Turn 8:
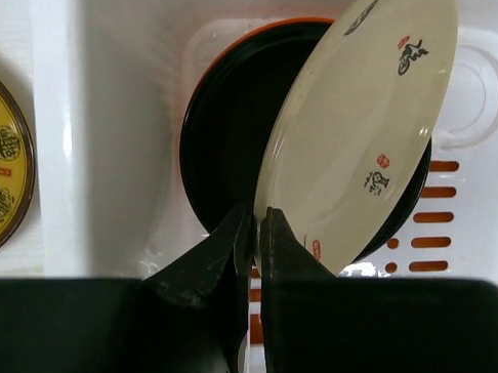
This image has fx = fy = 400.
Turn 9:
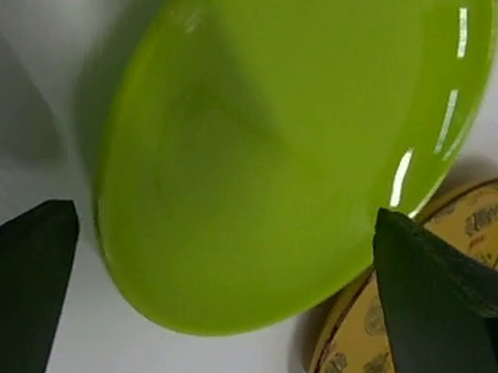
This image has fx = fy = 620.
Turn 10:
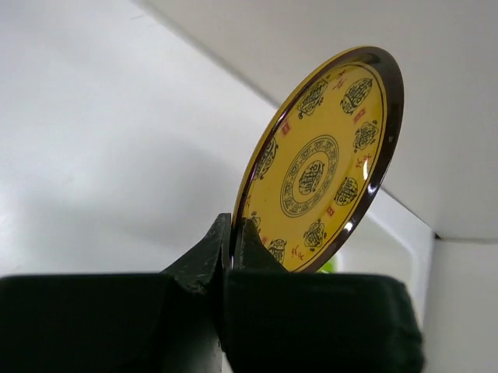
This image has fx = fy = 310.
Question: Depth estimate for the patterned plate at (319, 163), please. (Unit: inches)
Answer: 7.2

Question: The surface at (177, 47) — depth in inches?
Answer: 19.2

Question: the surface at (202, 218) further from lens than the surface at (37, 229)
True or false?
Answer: True.

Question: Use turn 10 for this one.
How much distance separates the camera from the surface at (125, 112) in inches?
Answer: 16.9

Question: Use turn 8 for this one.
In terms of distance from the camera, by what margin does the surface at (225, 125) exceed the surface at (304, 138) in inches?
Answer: 2.6

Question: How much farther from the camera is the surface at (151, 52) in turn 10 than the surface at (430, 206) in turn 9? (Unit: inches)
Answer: 8.1

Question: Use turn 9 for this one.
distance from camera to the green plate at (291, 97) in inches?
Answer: 7.2

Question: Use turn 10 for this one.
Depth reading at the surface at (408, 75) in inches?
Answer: 16.7

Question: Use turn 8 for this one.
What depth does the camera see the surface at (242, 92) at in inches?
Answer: 8.7

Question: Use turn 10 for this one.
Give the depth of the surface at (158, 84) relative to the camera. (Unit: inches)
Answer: 18.2

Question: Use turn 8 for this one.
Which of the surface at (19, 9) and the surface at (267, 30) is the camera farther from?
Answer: surface at (19, 9)

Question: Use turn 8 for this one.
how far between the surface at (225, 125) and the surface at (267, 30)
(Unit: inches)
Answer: 2.2

